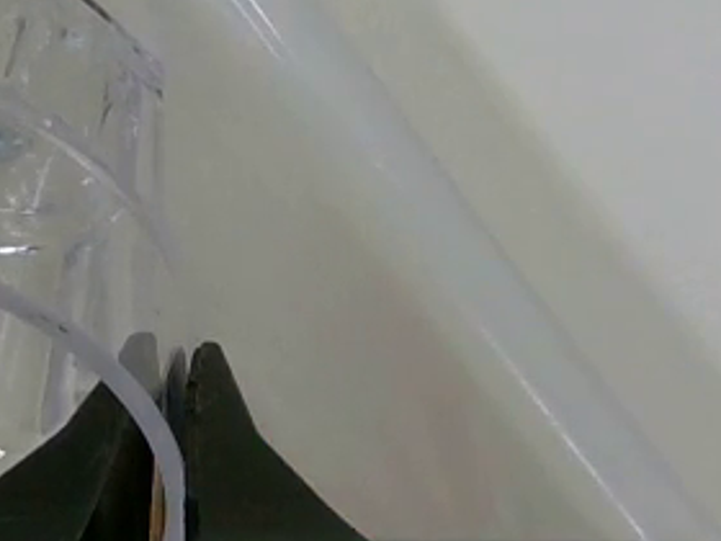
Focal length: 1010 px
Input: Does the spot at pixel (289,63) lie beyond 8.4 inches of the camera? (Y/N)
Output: Y
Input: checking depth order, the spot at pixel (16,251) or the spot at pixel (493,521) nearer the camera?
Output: the spot at pixel (16,251)
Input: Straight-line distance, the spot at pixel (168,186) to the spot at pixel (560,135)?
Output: roughly 4.6 inches
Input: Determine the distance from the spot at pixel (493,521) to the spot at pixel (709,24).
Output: roughly 6.4 inches
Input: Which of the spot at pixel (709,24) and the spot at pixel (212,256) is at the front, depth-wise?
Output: the spot at pixel (212,256)
